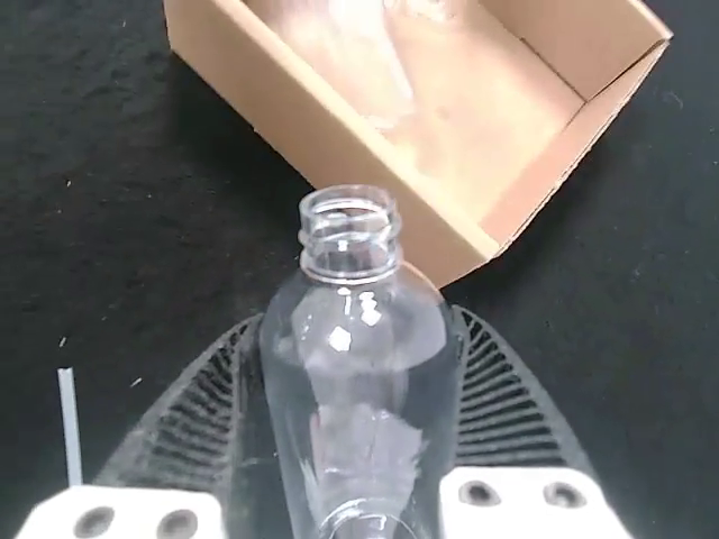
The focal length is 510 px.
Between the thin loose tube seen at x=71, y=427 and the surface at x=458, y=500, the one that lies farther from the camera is the thin loose tube seen at x=71, y=427.
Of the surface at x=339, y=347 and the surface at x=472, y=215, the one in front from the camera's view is the surface at x=339, y=347.
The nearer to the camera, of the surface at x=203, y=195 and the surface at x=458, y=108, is the surface at x=203, y=195.
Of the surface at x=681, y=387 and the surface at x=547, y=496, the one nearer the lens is the surface at x=547, y=496.
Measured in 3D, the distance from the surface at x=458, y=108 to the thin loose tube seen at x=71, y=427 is 207 mm.
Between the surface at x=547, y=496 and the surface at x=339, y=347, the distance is 46 mm.
